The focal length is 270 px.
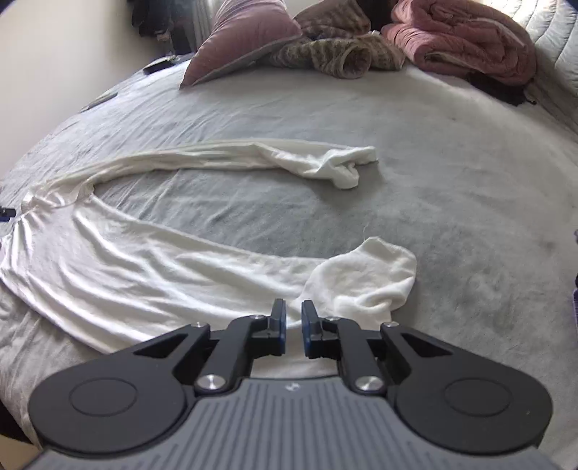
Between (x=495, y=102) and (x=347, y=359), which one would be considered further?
(x=495, y=102)

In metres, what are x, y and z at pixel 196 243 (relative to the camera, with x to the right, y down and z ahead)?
(-0.086, 0.002, 0.238)

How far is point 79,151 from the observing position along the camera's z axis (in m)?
0.487

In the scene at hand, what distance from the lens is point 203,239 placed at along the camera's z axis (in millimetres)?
239

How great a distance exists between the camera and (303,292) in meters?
0.195

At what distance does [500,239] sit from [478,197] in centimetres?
6.3

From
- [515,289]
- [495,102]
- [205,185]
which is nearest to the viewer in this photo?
[515,289]

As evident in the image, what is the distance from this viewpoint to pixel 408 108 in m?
0.419

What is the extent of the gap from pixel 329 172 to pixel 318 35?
0.633 m

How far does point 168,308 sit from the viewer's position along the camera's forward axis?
192 millimetres

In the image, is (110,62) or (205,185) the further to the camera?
(110,62)

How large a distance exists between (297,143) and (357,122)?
0.386 feet

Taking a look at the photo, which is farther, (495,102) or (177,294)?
(495,102)

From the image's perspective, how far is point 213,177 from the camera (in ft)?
1.014

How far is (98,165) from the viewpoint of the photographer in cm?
36.7

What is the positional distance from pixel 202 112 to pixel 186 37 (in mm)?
2329

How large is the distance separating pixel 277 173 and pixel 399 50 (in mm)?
672

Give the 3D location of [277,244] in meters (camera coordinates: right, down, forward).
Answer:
(-0.011, 0.003, 0.232)

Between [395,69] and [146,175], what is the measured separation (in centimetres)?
68.7

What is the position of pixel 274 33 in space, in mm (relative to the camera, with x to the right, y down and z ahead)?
(-49, -614, 621)

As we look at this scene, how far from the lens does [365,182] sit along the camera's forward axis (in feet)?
0.906

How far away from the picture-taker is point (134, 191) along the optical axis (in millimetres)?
314

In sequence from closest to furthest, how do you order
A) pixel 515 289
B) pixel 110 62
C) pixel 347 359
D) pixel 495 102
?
pixel 347 359 < pixel 515 289 < pixel 495 102 < pixel 110 62
